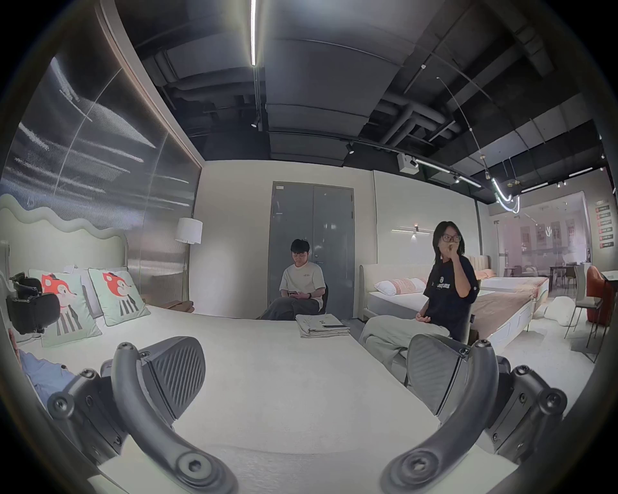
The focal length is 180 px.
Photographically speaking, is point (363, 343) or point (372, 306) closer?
point (363, 343)

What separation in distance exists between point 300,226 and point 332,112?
1.791 metres

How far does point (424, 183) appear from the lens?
342.5 centimetres

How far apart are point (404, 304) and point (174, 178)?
341.4 centimetres

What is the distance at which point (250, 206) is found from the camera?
9.466 ft

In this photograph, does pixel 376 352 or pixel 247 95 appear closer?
pixel 376 352

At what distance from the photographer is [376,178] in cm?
324.7

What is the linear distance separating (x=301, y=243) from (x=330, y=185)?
65.47 inches

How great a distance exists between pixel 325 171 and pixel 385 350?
2983mm

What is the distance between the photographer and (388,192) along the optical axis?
3.255 meters

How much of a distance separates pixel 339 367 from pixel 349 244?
2549mm

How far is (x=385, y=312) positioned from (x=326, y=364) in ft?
5.786

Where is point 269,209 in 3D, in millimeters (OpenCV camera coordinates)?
(-644, -634, 2927)

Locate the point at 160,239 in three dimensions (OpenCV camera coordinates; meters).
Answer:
(-1.901, -0.109, 1.834)

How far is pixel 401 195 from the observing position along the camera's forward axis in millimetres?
3291

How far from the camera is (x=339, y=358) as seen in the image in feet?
2.392

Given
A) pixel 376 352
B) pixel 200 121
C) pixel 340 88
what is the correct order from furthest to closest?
pixel 200 121 > pixel 340 88 > pixel 376 352

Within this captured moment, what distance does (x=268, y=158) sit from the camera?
3.001m

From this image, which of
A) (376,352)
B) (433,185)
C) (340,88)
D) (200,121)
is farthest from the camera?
(433,185)

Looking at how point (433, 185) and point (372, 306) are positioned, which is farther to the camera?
point (433, 185)

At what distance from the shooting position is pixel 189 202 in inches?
101.30

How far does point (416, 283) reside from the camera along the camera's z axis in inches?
101.55

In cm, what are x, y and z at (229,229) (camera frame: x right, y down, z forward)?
(-128.7, -29.6, 279.6)
